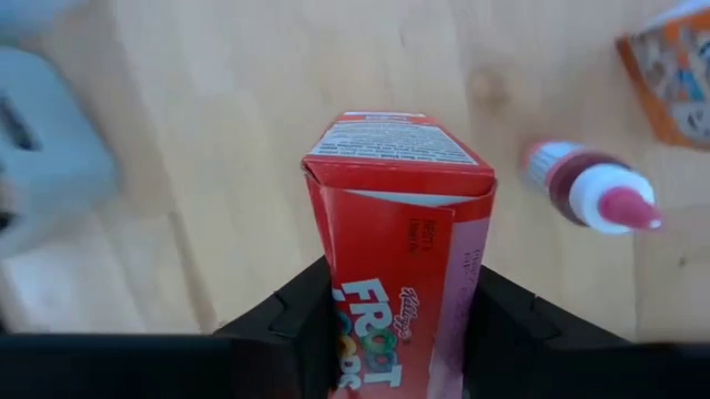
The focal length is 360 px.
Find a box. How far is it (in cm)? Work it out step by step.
Pixel: (403, 184)
Endpoints: (326, 255), (482, 255)
Size in pixels = 482 - 326 = 156 px
True size ~ 3.2 cm
Distance from the camera = focal length * true size / size in pixels = 360 * 3.2 / 156 = 7.4 cm
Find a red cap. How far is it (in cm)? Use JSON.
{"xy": [627, 211], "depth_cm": 13.6}
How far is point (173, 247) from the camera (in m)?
0.30
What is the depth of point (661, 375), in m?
0.04
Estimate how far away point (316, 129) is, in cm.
25.8
